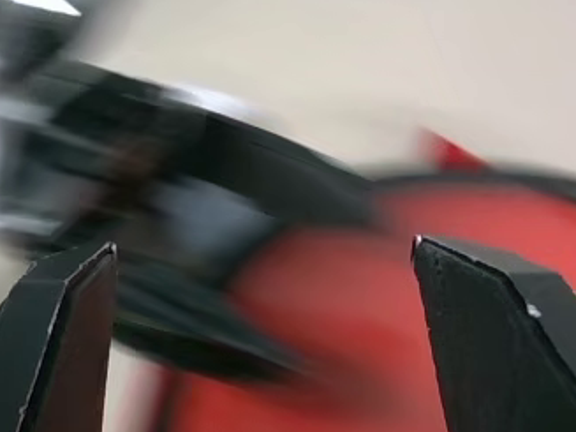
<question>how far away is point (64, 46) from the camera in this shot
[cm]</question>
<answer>16.8</answer>
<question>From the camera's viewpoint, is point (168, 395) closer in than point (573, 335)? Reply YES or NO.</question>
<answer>NO</answer>
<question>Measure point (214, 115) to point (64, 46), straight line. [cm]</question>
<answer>5.0</answer>
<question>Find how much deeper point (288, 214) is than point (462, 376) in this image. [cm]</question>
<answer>11.2</answer>
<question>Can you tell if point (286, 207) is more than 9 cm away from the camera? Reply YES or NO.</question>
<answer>YES</answer>
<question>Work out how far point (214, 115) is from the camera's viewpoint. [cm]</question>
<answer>20.1</answer>
